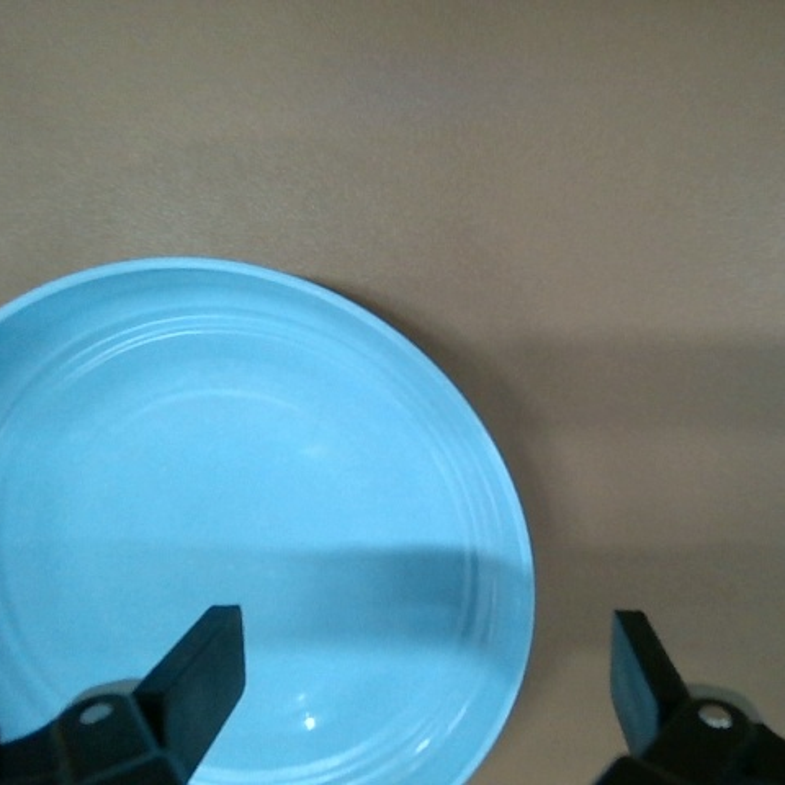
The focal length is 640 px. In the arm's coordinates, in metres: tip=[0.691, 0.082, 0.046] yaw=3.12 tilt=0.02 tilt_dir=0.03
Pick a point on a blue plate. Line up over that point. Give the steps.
Blue plate: at (228, 509)
Where the gripper would land: (442, 570)
Gap right in the image: about -0.067 m
Gap up in the image: about 0.020 m
Image right, in the arm's axes = (cos(yaw), sin(yaw)) = (cos(3.12), sin(3.12)) = (-1.000, 0.022)
Image up, in the arm's axes = (-sin(yaw), cos(yaw)) = (-0.022, -1.000)
Move = gap right * image right + gap up * image up = -0.067 * (-1.000, 0.022) + 0.020 * (-0.022, -1.000) = (0.067, -0.021) m
Target = tip + move = (0.691, 0.082) + (0.067, -0.021) = (0.758, 0.061) m
Length of the move = sqrt(0.067^2 + (-0.021)^2) = 0.070 m
Lined up before moving (within 0.02 m)? 0.070 >= 0.02, so no
